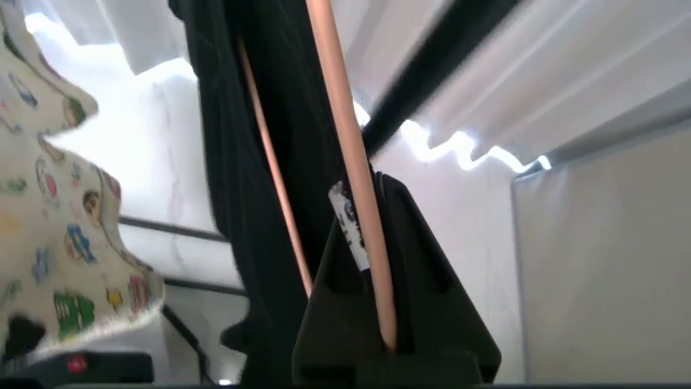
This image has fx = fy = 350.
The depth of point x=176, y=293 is 998 mm.
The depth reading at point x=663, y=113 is 974 mm.
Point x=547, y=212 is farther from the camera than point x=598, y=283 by 215 mm.
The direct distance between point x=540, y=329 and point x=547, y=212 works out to 406 mm.
